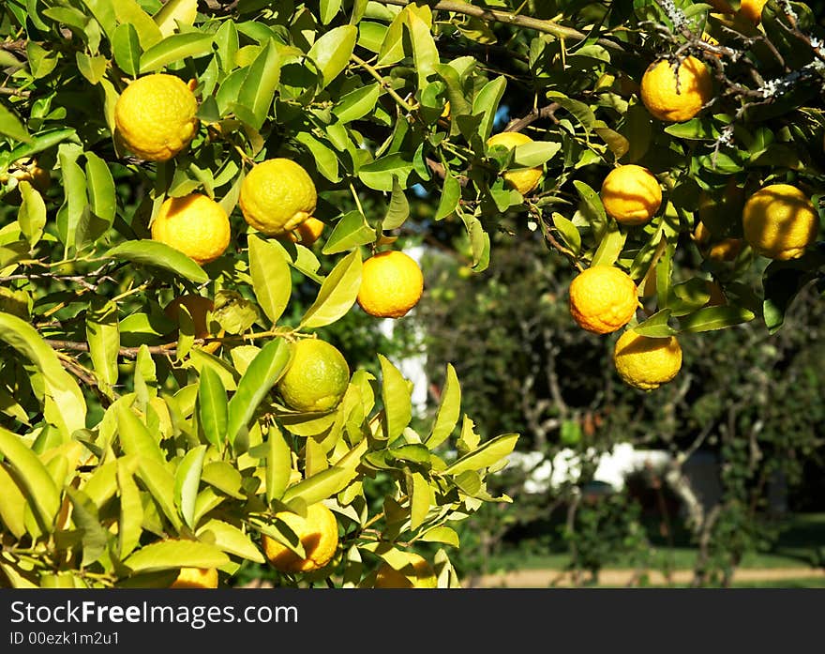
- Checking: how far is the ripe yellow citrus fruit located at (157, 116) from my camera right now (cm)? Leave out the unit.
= 126.0
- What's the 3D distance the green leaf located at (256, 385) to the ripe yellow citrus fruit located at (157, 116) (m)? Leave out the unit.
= 0.248
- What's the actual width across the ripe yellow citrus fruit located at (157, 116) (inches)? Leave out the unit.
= 2.9
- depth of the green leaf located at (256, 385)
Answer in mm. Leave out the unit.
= 1245
